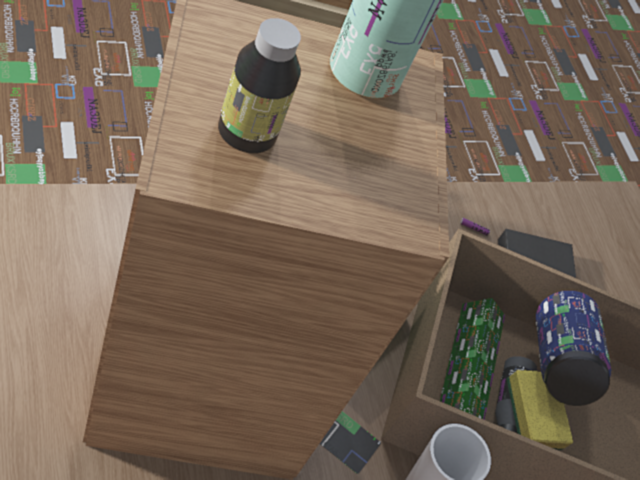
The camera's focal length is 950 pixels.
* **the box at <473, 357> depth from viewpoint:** 120 cm
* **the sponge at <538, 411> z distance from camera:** 116 cm
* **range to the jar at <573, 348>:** 112 cm
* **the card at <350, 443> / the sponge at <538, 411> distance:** 23 cm
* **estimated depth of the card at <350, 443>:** 114 cm
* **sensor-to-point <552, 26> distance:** 306 cm
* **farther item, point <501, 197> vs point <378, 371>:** point <501, 197>
